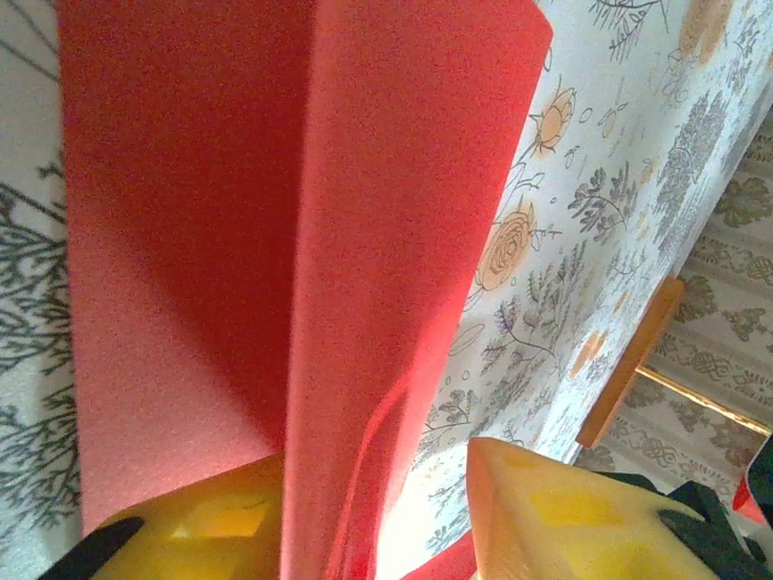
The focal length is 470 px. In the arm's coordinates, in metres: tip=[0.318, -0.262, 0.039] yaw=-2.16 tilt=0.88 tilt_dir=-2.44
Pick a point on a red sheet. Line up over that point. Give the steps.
Red sheet: at (210, 126)
Where the gripper would land: (331, 411)
Gap right in the image ≈ -0.011 m
Gap up in the image ≈ 0.066 m
Image right, in the arm's axes = (cos(yaw), sin(yaw)) = (cos(-2.16), sin(-2.16)) = (-0.556, -0.831)
Image up, in the arm's axes = (-sin(yaw), cos(yaw)) = (0.831, -0.556)
Move = gap right × image right + gap up × image up = -0.011 × (-0.556, -0.831) + 0.066 × (0.831, -0.556) = (0.061, -0.028) m
New position = tip + move = (0.318, -0.262) + (0.061, -0.028) = (0.379, -0.290) m
Length of the move = √(0.061² + (-0.028)²) = 0.067 m
Already lined up (within 0.02 m)? 0.067 ≥ 0.02, so no
